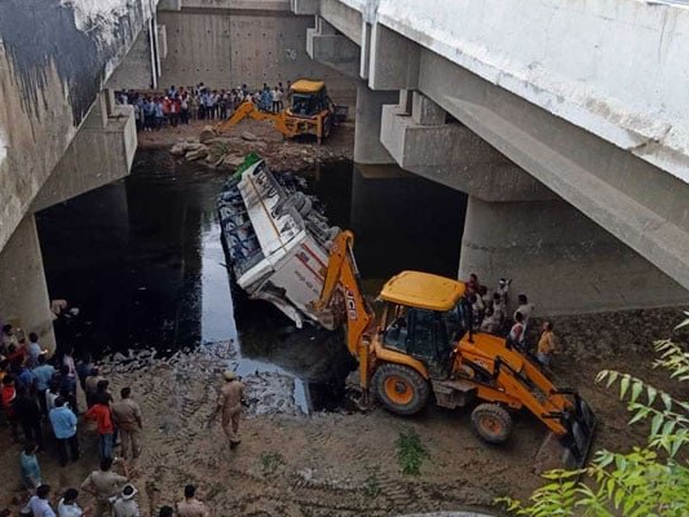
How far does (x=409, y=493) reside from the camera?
8.14 m

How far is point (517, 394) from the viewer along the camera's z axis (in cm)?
871

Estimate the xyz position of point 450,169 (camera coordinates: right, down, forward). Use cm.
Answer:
(181, -151, 1121)

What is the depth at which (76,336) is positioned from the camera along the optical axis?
11897 mm

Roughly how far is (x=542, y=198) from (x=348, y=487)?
6.53m

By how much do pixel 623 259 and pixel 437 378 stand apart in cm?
576

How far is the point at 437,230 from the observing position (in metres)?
18.0

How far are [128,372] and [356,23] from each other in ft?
31.1

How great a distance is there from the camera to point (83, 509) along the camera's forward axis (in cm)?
769

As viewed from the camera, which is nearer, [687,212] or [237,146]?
[687,212]

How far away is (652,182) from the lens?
5.51m

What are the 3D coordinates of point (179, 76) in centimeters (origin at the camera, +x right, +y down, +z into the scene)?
(-708, -778, 2817)

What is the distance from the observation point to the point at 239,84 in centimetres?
2868

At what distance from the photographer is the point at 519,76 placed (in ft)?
21.2

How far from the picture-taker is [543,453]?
8574mm

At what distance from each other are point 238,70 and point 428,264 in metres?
16.6

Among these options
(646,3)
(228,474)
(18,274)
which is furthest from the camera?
(18,274)

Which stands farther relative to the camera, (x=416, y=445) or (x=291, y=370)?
(x=291, y=370)

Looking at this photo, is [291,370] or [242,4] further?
[242,4]

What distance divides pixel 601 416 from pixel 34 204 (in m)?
8.96

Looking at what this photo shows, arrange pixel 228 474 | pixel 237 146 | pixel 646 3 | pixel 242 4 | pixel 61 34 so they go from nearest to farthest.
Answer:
1. pixel 646 3
2. pixel 61 34
3. pixel 228 474
4. pixel 237 146
5. pixel 242 4

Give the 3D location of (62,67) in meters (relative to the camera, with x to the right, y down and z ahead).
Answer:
(-2.57, -1.74, 6.02)

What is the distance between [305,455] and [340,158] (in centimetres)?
1554
